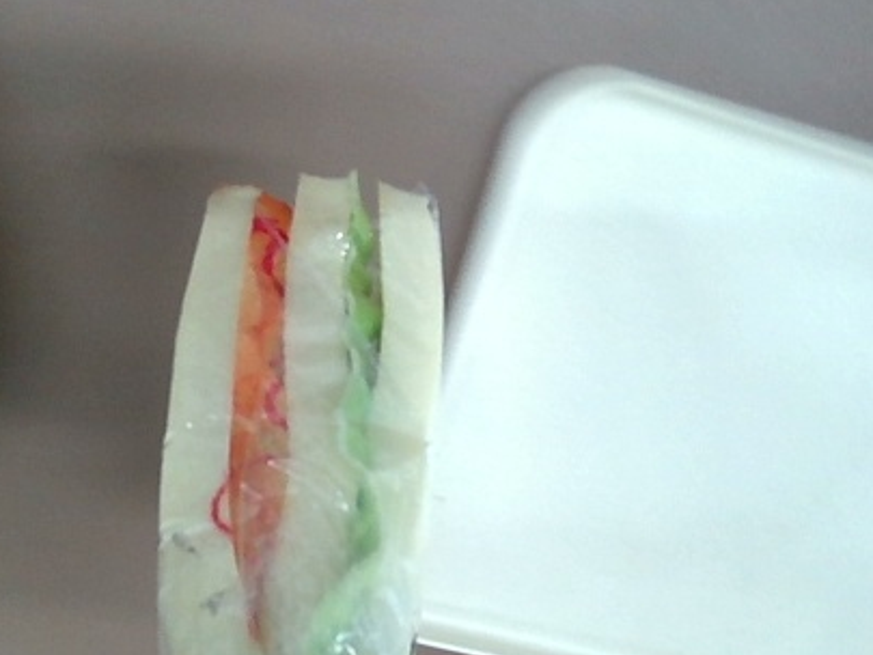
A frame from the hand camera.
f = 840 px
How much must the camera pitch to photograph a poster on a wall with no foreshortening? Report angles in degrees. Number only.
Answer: 69
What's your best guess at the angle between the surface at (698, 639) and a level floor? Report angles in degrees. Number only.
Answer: 1
